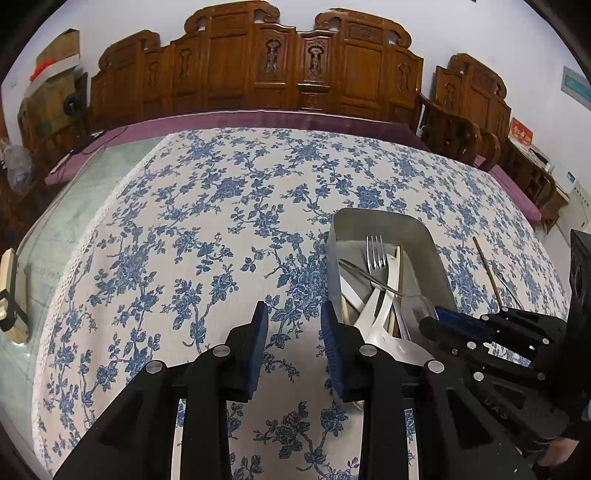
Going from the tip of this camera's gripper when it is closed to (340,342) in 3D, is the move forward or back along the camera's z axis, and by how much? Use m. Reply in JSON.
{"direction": "back", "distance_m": 0.042}

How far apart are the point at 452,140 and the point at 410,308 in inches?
34.23

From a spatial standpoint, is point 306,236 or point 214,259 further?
point 306,236

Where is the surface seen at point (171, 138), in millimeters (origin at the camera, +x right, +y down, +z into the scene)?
(-328, -299, 483)

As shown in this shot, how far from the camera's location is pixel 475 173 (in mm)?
521

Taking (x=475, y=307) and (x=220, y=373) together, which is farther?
(x=475, y=307)

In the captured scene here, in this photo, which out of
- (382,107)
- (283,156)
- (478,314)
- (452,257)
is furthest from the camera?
(382,107)

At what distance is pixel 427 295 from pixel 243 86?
120.8cm

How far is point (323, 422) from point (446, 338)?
123mm

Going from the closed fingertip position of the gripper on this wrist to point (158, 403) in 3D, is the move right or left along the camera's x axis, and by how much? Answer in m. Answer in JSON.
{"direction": "left", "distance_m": 0.043}

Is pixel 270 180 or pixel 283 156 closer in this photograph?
pixel 270 180

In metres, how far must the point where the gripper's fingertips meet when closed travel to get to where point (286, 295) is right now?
0.10

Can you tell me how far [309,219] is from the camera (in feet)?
1.02

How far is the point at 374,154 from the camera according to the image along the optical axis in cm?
46.9

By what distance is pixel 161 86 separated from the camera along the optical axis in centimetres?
86.9

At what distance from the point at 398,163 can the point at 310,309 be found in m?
0.42

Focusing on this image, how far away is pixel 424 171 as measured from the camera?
0.45 metres

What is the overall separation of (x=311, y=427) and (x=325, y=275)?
0.16 m

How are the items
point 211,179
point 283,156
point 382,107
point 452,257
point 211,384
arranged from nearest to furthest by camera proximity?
1. point 211,384
2. point 452,257
3. point 211,179
4. point 283,156
5. point 382,107

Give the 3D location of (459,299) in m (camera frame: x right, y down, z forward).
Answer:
(0.219, 0.064, 0.240)

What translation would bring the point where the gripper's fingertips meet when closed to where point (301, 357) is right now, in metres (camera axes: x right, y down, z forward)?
(0.007, 0.064, 0.064)

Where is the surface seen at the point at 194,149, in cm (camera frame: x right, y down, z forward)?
(-22.5, -22.8, 43.8)

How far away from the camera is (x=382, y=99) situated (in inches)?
37.03

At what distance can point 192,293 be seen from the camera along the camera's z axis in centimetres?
22.6

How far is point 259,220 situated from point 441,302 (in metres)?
0.25

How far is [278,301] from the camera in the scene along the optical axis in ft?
0.75

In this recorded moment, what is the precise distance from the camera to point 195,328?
202 millimetres
